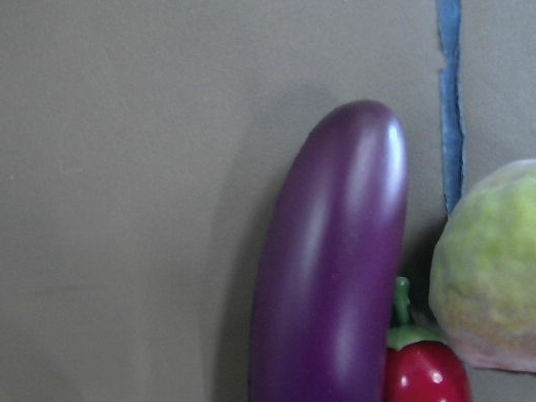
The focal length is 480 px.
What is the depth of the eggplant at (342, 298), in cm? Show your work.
Real size ≈ 4.1 cm
Edge pixels: (255, 291), (392, 303)
Apparent size = √((392 - 255)² + (303 - 291)²) = 138 px
Depth = focal length × real size / apparent size = 480 × 4.1 / 138 = 14.3 cm
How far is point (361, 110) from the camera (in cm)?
14.4
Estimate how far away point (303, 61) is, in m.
0.17
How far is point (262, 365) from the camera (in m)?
0.14
